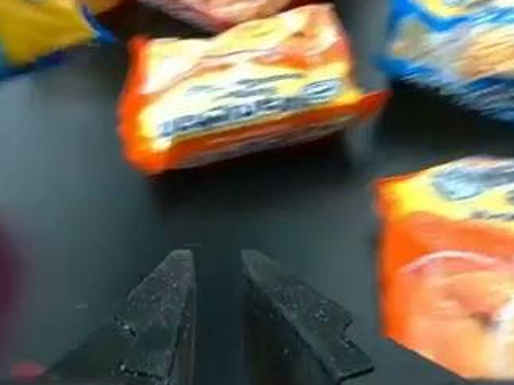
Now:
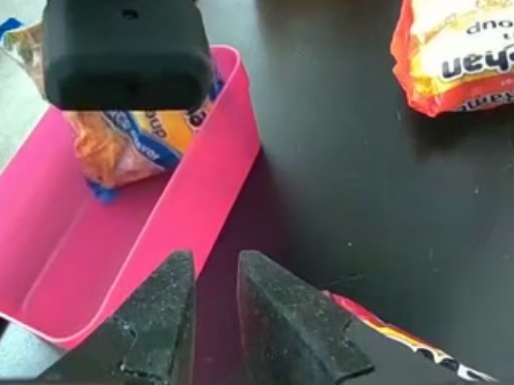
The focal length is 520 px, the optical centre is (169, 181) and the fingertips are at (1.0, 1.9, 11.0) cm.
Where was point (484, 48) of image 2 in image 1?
[195, 110]
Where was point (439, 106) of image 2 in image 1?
[162, 163]
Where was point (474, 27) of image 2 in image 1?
[189, 91]
